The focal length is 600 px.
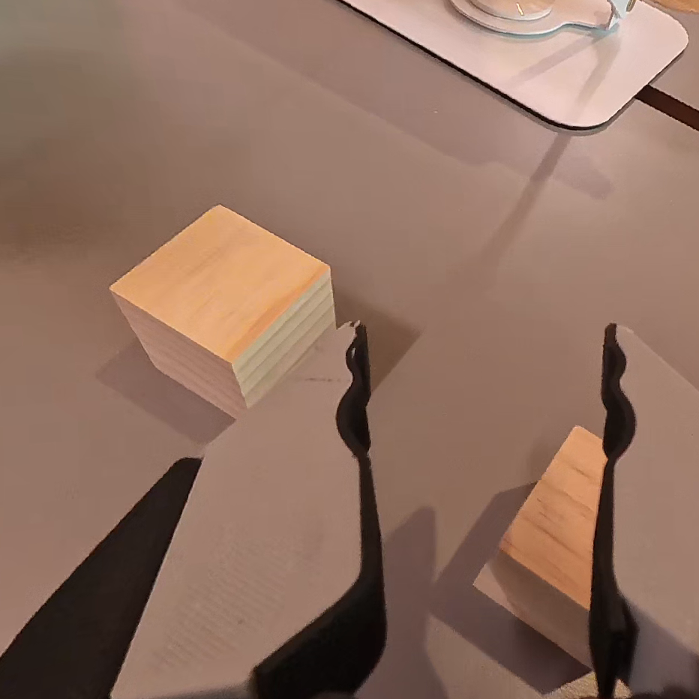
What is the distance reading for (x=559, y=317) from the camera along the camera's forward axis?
0.890 feet

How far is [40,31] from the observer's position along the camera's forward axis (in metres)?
0.390

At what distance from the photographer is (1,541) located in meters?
0.229

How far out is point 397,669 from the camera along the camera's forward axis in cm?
19.5

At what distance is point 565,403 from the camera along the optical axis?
0.805 ft

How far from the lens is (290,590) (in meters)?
0.073

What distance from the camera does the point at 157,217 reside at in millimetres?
310

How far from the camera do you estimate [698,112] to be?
1.165 ft
